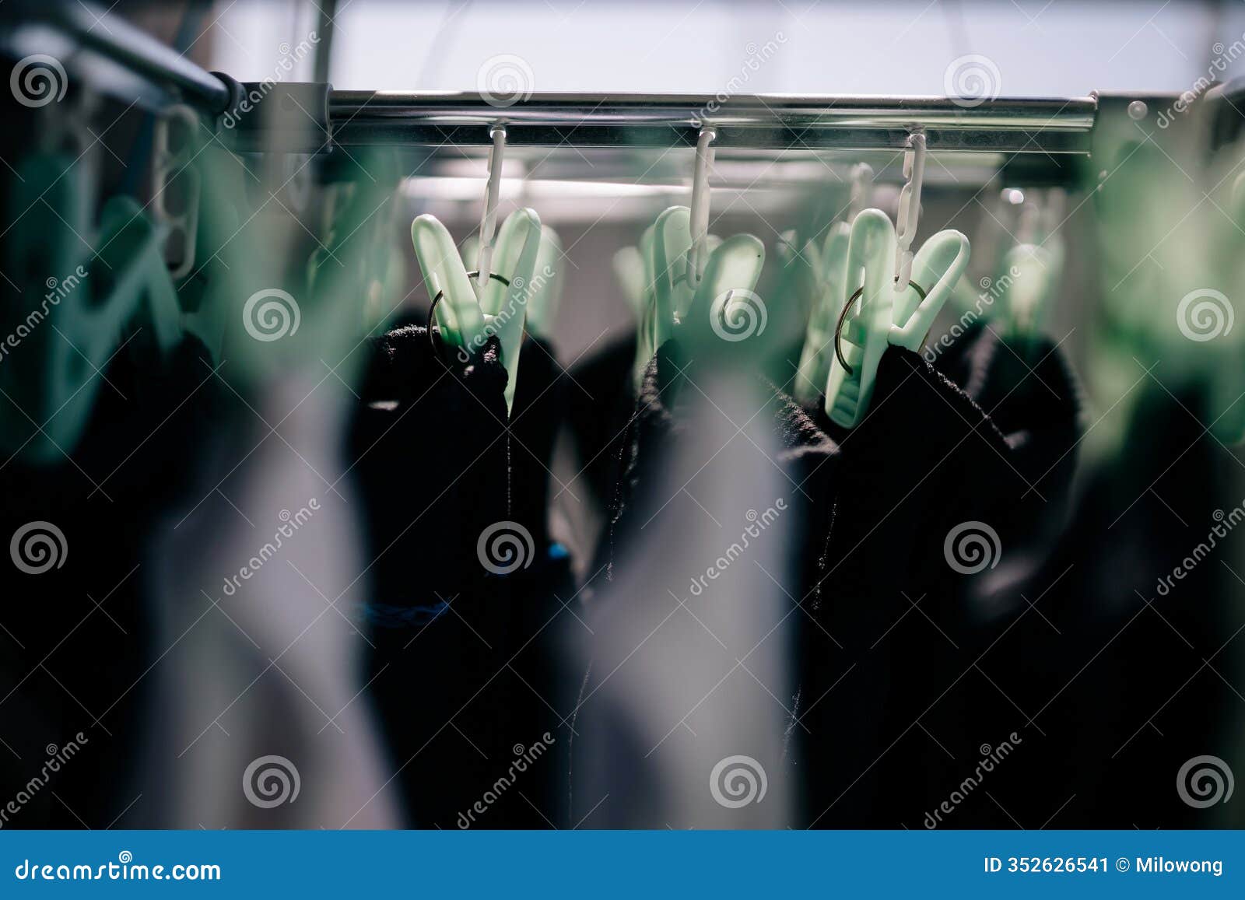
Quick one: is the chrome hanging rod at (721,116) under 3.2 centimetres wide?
Yep.
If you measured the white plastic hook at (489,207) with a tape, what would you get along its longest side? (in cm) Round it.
5 centimetres.
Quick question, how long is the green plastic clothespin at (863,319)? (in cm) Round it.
7 centimetres.
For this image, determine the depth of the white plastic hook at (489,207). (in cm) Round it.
33 centimetres.
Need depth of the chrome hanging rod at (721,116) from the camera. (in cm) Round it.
34 centimetres.
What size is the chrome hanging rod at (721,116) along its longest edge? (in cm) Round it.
25 centimetres.
